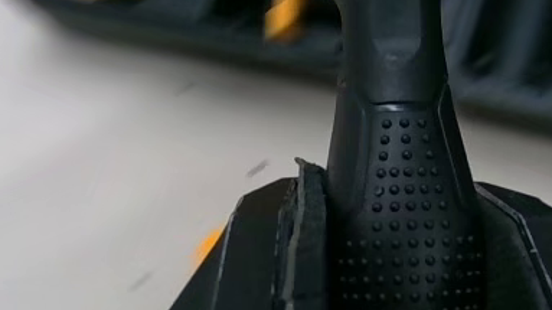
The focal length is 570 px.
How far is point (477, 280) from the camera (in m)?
0.080
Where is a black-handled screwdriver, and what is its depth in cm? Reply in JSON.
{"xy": [401, 250], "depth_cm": 7.8}
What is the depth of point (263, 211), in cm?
7.6
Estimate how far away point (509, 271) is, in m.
0.072
